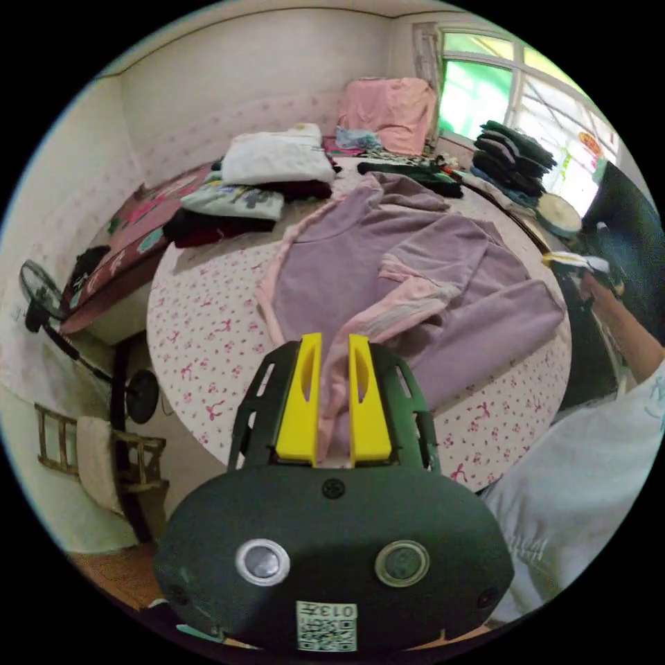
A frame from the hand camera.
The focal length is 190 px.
How far into the scene is the point at (360, 303), counting from the camera, in centimetres? Digits only.
30.0

Tell me if the point at (371, 197) is nearer to the camera than 60 cm.
Yes.

Give the depth of the point at (486, 205) relative to the camera. Report lengths in centimetres. Digits only.
56.2

i need the depth for the point at (440, 316)
Report lengths in centimetres. Digits only.
24.8

Measure how far the point at (188, 204) and the point at (258, 169) are from each other. Report lengths in centimetres. Digits only.
17.4

